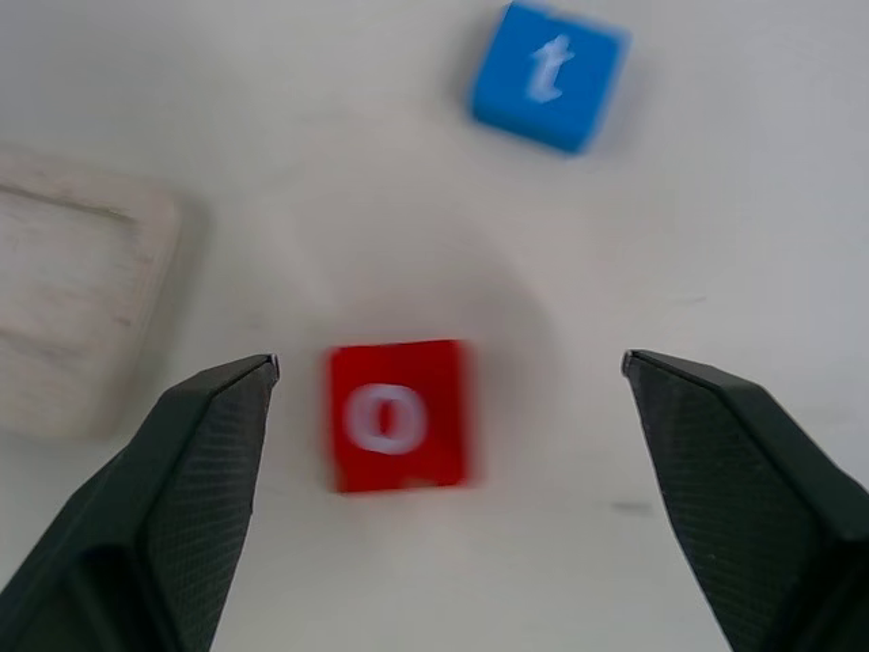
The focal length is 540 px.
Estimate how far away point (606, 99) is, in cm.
12.8
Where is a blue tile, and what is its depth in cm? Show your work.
Pixel: (545, 84)
Edges: (488, 54), (607, 95)
Span in the image = √((607 - 488)² + (95 - 54)²) = 126 px
Actual span ≈ 3.0 cm
Depth = focal length × actual span / span in the image = 540 × 3.0 / 126 = 12.9 cm
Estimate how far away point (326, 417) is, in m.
0.125
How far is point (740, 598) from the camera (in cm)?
6.9
